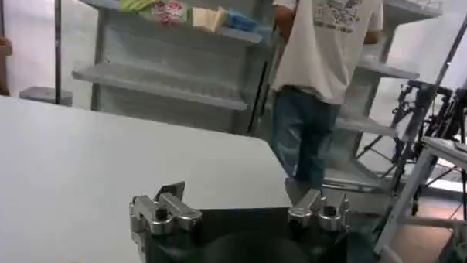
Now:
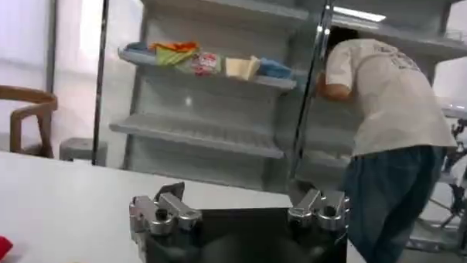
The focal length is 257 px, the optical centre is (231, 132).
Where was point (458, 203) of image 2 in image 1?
[398, 154]
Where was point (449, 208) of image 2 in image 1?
[390, 159]
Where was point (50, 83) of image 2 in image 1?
[1, 26]
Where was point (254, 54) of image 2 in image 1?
[221, 5]
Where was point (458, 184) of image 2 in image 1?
[400, 138]
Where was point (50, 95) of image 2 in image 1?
[2, 39]
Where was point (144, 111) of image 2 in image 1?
[109, 61]
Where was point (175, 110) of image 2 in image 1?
[142, 60]
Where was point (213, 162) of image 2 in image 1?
[182, 115]
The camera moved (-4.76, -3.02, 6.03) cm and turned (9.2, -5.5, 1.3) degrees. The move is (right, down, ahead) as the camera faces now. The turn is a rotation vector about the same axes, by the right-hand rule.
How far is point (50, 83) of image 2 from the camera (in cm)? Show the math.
Match in image 1: (1, 26)
Lens distortion: small
Corrected for the turn = (1, 26) rotated by (-9.2, 5.5, -1.3) degrees = (50, 82)
Disparity in y = 82 - 83 = -1 px, too small to triangulate
Depth ~ 183.3 cm
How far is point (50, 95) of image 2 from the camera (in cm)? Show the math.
Match in image 1: (2, 39)
Lens distortion: small
Corrected for the turn = (2, 39) rotated by (-9.2, 5.5, -1.3) degrees = (49, 93)
Disparity in y = 93 - 95 = -2 px, too small to triangulate
Depth ~ 164.1 cm
